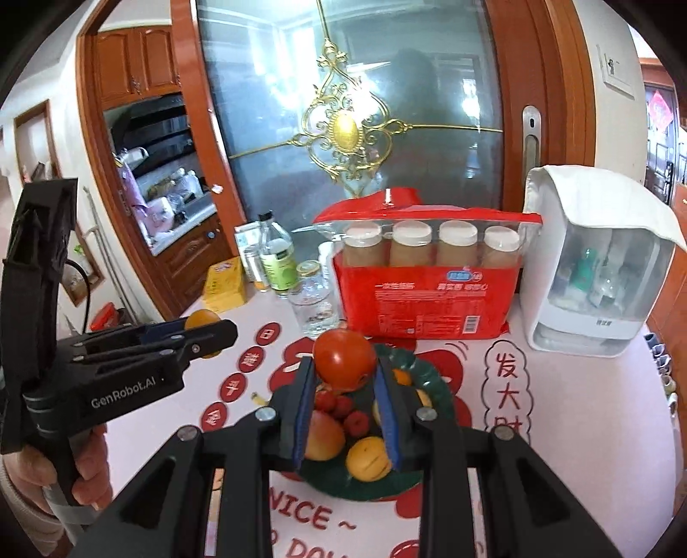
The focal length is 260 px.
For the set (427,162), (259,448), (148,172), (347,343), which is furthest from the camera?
(148,172)

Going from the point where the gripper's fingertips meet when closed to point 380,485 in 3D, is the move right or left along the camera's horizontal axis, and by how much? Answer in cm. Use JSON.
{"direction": "right", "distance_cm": 4.1}

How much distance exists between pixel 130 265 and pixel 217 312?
3.171ft

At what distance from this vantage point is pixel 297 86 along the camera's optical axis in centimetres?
38.8

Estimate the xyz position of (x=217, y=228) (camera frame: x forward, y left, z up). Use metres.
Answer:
(1.507, 0.815, 0.429)

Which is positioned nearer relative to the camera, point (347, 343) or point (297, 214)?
point (347, 343)

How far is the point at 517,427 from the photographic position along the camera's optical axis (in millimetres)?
271

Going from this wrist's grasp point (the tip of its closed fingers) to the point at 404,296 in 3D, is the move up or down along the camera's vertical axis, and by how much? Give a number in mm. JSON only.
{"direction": "up", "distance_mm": 34}

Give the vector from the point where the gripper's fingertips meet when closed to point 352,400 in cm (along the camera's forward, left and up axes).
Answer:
(22.7, -1.1, -11.4)

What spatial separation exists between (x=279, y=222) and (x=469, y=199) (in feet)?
1.428

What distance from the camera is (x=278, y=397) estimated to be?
0.090 m

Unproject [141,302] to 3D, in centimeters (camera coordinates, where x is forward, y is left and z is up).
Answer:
(122.4, 121.1, -4.4)

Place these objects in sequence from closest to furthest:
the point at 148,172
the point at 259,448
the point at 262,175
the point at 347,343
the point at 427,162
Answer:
the point at 259,448 → the point at 347,343 → the point at 427,162 → the point at 262,175 → the point at 148,172

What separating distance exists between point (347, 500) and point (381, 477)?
0.048 m

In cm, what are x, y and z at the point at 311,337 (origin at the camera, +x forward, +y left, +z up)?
(47.9, 6.1, -7.8)

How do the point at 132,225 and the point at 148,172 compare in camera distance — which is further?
the point at 148,172

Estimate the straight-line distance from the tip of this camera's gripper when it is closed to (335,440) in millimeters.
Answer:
200

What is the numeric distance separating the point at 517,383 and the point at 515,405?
0.040 m

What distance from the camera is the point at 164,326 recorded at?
15.4 cm

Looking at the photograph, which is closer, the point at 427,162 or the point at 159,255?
the point at 427,162

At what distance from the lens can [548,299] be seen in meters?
0.290

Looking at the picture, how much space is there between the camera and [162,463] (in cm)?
4.7

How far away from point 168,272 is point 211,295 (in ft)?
2.877

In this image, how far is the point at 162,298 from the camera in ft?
3.654

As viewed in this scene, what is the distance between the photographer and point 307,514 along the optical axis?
0.236 meters

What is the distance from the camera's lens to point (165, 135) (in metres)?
1.334

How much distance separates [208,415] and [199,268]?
1.264 m
